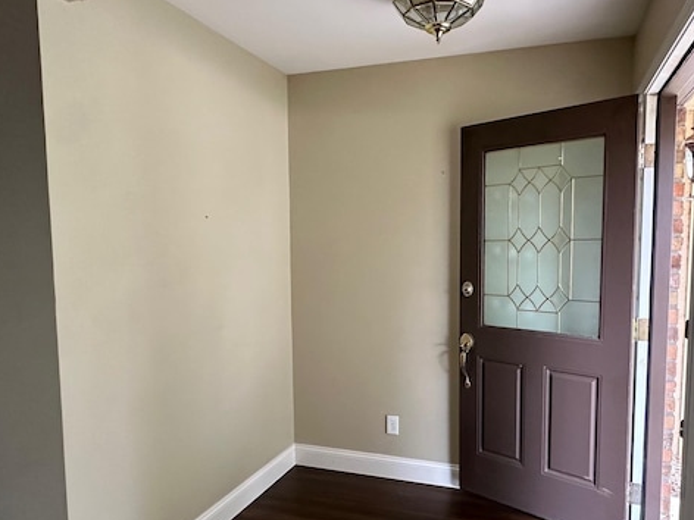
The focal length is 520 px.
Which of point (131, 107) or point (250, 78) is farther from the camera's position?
point (250, 78)

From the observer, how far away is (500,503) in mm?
2723

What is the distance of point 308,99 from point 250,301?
1.30 metres

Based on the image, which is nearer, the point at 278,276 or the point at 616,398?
the point at 616,398

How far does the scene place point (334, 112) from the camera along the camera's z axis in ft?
10.5

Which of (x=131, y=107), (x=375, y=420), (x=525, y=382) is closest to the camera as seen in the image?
(x=131, y=107)

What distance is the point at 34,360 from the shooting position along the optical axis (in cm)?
186

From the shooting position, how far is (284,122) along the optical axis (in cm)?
328

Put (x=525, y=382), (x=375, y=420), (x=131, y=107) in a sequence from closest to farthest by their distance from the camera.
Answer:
(x=131, y=107) < (x=525, y=382) < (x=375, y=420)

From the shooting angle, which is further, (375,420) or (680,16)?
(375,420)

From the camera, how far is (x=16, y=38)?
1.83 metres

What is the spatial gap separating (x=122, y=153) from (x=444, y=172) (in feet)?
5.46

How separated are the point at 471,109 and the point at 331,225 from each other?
3.45ft

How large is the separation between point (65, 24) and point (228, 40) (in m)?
1.01

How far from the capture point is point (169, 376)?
233 cm

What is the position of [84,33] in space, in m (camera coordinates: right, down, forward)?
(-0.92, -0.79, 1.95)

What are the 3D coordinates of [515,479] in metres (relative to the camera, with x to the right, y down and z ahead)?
(0.90, 1.17, 2.64)

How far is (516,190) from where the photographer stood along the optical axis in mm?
2682

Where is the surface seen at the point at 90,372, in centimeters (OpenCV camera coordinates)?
(-93, 41, 194)

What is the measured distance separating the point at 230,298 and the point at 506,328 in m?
1.47

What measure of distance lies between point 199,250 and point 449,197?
139cm

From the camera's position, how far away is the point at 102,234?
6.56 feet

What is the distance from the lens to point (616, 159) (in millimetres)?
2283
